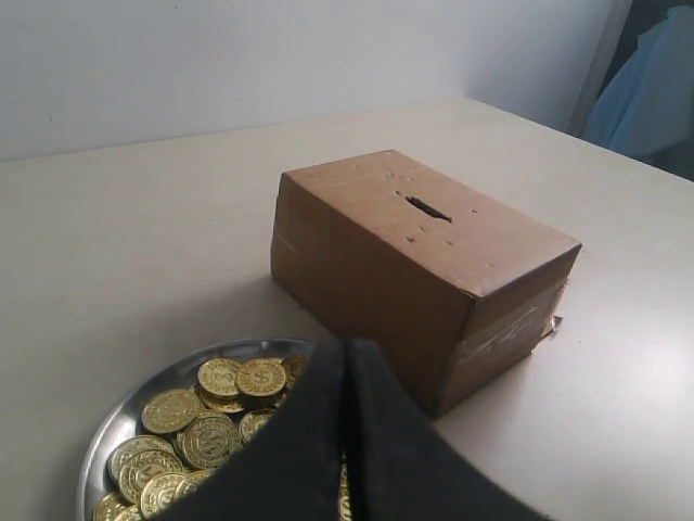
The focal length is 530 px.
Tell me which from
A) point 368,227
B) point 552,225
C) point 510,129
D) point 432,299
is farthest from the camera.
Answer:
point 510,129

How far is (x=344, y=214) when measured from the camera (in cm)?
37.5

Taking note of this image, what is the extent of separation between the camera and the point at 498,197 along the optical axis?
2.264ft

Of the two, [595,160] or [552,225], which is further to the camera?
[595,160]

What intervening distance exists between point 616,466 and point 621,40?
1348 mm

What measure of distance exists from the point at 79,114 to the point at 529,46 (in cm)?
90.4

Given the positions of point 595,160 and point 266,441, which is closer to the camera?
point 266,441

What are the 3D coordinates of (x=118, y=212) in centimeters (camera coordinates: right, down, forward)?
(-23.0, -2.5, 54.5)

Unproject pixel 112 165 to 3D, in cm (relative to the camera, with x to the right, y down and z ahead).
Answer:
(-27.6, -8.4, 63.6)

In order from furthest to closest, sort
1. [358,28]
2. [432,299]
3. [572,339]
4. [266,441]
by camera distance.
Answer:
[358,28] > [572,339] > [432,299] > [266,441]

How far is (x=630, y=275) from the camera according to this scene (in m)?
0.558

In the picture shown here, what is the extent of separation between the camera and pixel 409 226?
0.371 metres

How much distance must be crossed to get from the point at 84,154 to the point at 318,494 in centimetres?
67.7

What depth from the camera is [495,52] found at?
1.076m

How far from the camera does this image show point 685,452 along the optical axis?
1.198 ft

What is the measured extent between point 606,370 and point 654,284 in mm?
171

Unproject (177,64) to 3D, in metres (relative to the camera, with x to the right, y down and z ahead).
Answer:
(-0.214, -0.219, 0.684)

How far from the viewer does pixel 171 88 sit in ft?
2.278

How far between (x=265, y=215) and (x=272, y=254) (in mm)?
124

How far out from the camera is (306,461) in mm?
71

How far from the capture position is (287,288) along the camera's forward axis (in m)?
0.457

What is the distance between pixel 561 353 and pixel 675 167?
4.640 ft

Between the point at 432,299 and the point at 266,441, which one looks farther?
the point at 432,299
